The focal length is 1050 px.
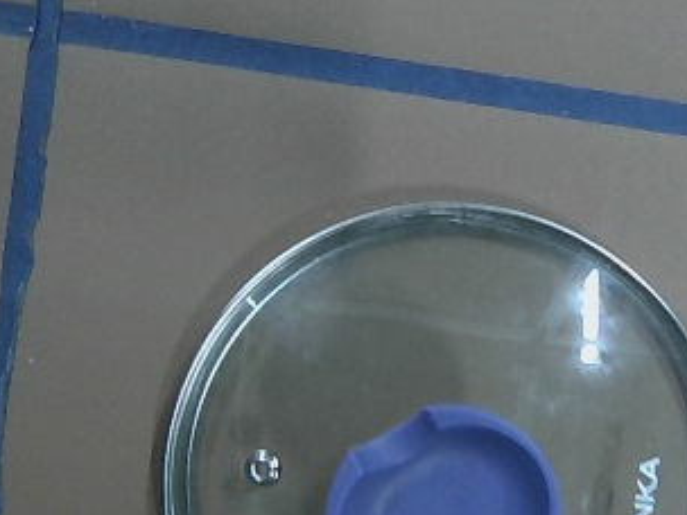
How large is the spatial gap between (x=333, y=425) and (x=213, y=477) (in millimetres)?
40

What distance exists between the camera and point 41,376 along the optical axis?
0.34 meters

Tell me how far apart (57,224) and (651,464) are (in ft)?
0.65

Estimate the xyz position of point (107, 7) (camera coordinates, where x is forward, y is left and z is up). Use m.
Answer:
(0.337, 0.070, 0.075)

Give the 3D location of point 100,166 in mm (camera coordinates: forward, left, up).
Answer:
(336, 73, 27)

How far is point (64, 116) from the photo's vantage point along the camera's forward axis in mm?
337

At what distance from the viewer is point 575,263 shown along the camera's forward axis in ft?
1.05

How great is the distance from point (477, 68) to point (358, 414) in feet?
0.37

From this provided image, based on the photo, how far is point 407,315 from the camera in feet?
1.07

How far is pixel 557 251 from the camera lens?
0.32m

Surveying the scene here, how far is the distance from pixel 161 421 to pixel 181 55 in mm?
112

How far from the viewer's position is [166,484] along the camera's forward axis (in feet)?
1.07

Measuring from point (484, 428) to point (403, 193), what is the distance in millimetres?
88

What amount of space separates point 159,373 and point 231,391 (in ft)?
0.07

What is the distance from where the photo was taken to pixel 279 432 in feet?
1.08

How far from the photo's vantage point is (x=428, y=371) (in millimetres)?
324

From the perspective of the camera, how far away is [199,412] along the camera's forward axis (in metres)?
0.33

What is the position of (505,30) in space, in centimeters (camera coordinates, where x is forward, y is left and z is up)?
(32.5, -5.0, 6.9)
